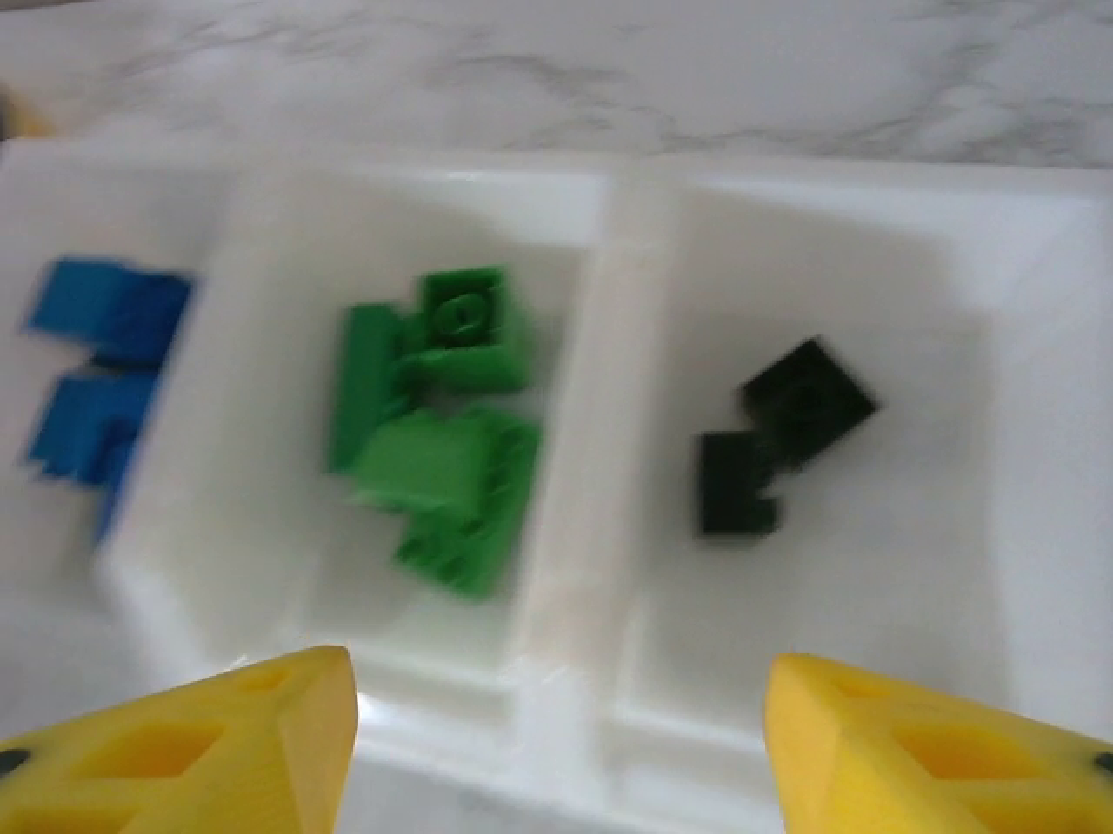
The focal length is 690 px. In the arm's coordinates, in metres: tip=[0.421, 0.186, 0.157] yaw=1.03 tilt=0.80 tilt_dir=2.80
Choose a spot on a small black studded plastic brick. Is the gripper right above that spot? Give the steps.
Small black studded plastic brick: pixel (806, 403)
Spot straight below the gripper: (651, 680)
Gap right in the image ≈ 0.055 m
Gap up in the image ≈ 0.083 m
Image right, in the arm's axes = (cos(yaw), sin(yaw)) = (cos(1.03), sin(1.03)) = (0.515, 0.857)
Image up, in the arm's axes = (-sin(yaw), cos(yaw)) = (-0.857, 0.515)
Move = gap right · image right + gap up · image up = 0.055 · (0.515, 0.857) + 0.083 · (-0.857, 0.515) = (-0.043, 0.090) m
Goal = tip + move = (0.421, 0.186) + (-0.043, 0.090) = (0.378, 0.276) m
Length of the move = √((-0.043)² + 0.090²) = 0.100 m
Lined up (within 0.02 m)? 0.100 ≥ 0.02, so no
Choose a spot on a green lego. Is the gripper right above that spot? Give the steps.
Green lego: pixel (473, 339)
Spot straight below the gripper: (651, 680)
Gap right in the image ≈ -0.050 m
Gap up in the image ≈ 0.107 m
Image right, in the arm's axes = (cos(yaw), sin(yaw)) = (cos(1.03), sin(1.03)) = (0.515, 0.857)
Image up, in the arm's axes = (-sin(yaw), cos(yaw)) = (-0.857, 0.515)
Move = gap right · image right + gap up · image up = -0.050 · (0.515, 0.857) + 0.107 · (-0.857, 0.515) = (-0.117, 0.012) m
Goal = tip + move = (0.421, 0.186) + (-0.117, 0.012) = (0.304, 0.198) m
Length of the move = √((-0.117)² + 0.012²) = 0.118 m
Lined up (within 0.02 m)? 0.118 ≥ 0.02, so no
